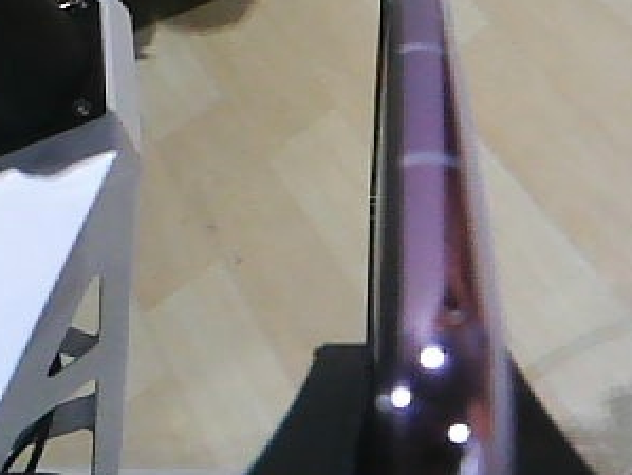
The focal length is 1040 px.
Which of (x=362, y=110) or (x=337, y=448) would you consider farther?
(x=362, y=110)

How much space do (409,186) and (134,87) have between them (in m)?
0.47

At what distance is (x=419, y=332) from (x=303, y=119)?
138.1cm

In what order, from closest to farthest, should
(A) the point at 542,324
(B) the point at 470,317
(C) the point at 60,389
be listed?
(B) the point at 470,317, (C) the point at 60,389, (A) the point at 542,324

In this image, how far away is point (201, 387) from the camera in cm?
132.7

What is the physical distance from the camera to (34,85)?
1.712 ft

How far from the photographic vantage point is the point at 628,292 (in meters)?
1.18

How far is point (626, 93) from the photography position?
1293 millimetres

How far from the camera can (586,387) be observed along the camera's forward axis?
1148 millimetres

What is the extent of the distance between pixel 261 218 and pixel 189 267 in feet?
0.37

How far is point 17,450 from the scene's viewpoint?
1.590ft

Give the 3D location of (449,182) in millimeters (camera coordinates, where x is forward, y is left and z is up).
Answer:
(106, -14, 6)

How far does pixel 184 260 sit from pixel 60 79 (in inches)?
35.37

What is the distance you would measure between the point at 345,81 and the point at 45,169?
972 millimetres

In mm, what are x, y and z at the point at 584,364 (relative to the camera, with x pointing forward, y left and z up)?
(1161, -300, -142)

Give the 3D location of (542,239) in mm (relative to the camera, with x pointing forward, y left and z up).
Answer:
(1247, -273, -4)

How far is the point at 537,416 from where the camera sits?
95mm

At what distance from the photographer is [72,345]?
0.55 meters

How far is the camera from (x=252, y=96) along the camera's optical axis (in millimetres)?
1512

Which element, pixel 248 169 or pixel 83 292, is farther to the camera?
pixel 248 169

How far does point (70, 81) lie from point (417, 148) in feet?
1.50

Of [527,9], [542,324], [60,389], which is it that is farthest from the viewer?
[527,9]

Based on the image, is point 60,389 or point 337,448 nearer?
point 337,448
